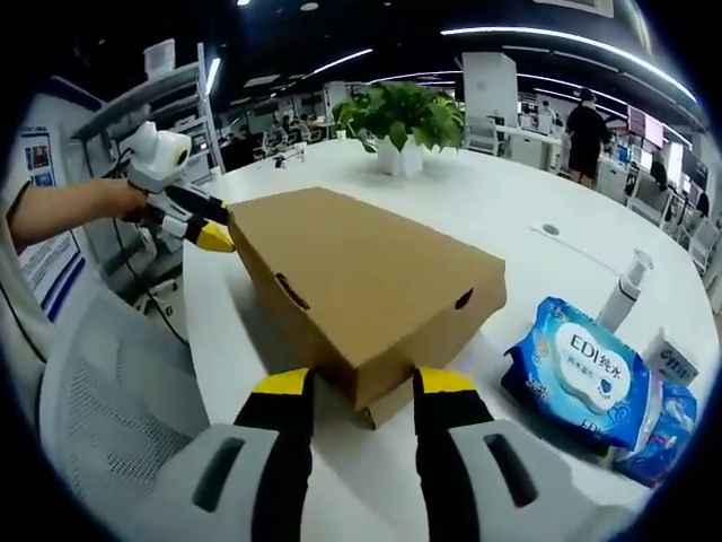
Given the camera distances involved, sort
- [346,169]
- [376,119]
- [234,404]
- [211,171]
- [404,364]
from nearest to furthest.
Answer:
[404,364] < [234,404] < [376,119] < [346,169] < [211,171]

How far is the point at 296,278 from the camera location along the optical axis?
0.136 m

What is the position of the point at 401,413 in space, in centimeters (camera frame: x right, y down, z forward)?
(3.3, 12.3, 17.0)

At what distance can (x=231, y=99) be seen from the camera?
462.1cm

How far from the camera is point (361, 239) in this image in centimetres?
17.0

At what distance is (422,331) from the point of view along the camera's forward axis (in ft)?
0.349

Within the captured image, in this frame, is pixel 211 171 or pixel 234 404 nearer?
pixel 234 404

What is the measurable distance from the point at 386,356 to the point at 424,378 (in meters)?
0.021

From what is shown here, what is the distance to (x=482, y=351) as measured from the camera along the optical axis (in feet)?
0.670

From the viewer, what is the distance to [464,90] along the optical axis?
3.955 m

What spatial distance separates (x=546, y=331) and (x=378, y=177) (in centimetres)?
60.9

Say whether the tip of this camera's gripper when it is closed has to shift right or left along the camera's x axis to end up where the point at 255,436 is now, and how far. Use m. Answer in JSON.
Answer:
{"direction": "left", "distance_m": 0.044}

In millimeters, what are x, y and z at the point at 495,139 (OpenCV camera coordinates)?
(1717, -1634, 2371)

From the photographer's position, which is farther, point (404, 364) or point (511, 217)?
point (511, 217)

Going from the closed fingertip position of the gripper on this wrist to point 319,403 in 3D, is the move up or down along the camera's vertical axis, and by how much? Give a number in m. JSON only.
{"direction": "down", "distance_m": 0.066}

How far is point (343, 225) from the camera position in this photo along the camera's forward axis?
0.632 ft

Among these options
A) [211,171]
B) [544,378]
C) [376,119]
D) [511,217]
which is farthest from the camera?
[211,171]

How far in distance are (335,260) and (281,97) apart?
7.274m

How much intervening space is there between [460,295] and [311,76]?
740.0cm

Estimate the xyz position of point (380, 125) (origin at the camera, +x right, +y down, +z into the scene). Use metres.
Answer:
(0.050, -0.370, 0.544)

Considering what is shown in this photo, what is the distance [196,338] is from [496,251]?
45.5 centimetres

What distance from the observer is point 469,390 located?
8.0 cm

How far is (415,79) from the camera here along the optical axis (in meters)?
4.731

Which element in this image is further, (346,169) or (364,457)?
(346,169)

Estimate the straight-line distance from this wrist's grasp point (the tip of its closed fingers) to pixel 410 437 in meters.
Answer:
0.089

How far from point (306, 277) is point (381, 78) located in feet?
23.247

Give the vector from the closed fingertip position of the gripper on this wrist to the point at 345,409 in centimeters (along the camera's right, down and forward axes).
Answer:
(-2.5, 6.7, 5.1)
